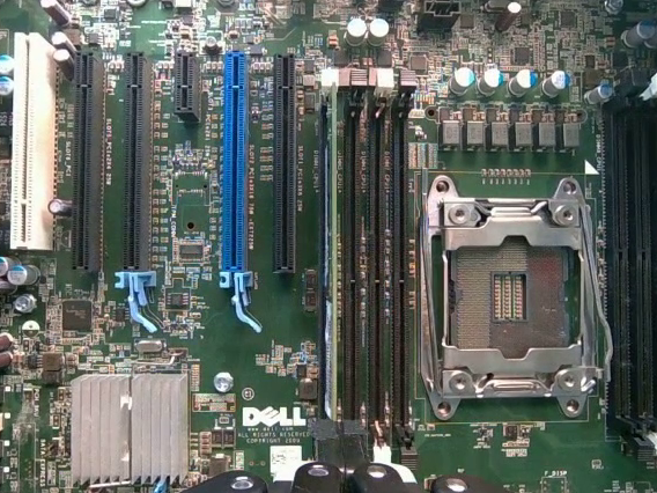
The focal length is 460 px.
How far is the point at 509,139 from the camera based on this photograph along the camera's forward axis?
0.658 ft

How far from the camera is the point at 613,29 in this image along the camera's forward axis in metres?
0.207

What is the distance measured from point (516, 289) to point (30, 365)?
0.207m

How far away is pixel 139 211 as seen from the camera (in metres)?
0.186

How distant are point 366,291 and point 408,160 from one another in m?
0.059

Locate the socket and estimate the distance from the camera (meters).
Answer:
[512, 284], 0.196 meters

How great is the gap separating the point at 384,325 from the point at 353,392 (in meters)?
0.031

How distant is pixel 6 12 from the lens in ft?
0.629

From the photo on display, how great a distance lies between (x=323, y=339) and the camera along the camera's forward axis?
189 mm

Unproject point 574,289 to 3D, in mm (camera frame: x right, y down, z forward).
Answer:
(106, 19, 197)

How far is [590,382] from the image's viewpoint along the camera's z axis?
0.193m

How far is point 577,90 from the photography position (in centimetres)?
20.4

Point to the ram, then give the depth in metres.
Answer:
[325,241], 0.190 metres

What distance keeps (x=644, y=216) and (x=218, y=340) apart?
192 mm

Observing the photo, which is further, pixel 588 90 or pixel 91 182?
pixel 588 90

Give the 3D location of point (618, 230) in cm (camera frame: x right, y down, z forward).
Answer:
(12.6, -0.7, 19.9)

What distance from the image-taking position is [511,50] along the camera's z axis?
0.204 meters
